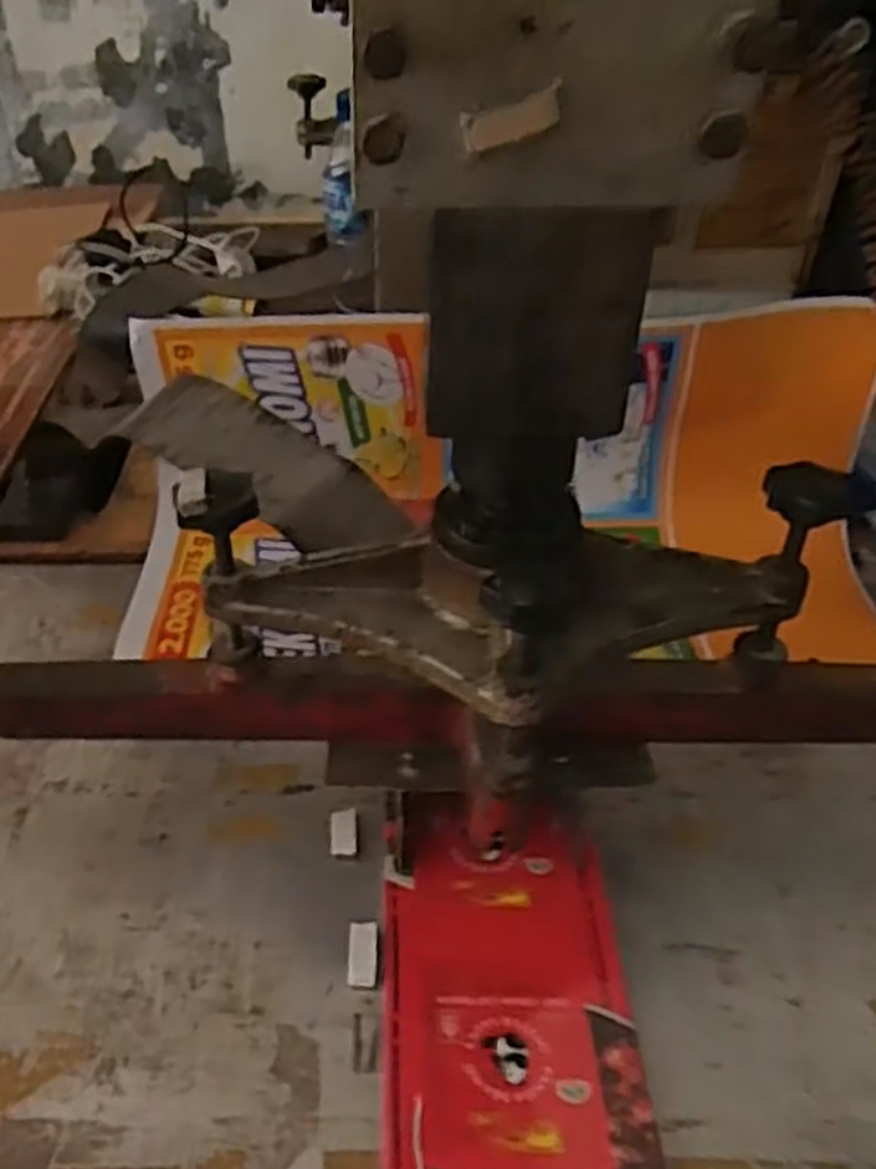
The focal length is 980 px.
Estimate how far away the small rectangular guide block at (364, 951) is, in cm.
44.1
